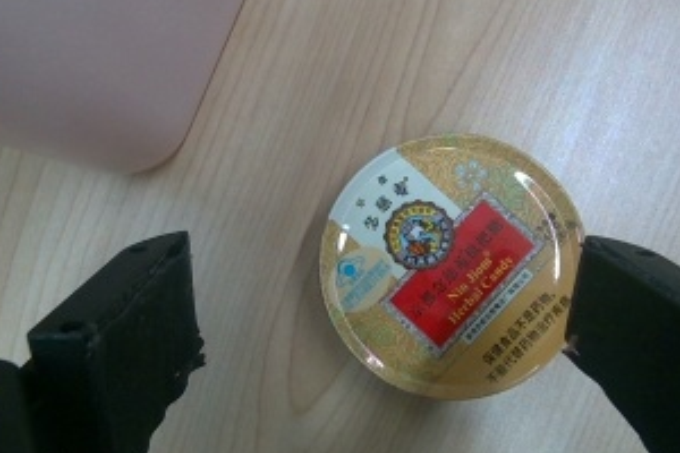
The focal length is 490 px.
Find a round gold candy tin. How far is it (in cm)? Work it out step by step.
Location: (452, 241)
Edges: (425, 395), (470, 136)
Span in the image = sqrt((470 - 425)^2 + (395 - 136)^2) = 263 px
True span: about 6.8 cm
Depth = focal length * true span / span in the image = 490 * 6.8 / 263 = 12.7 cm
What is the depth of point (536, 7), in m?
0.150
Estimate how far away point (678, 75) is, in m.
0.146
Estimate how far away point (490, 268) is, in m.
0.127
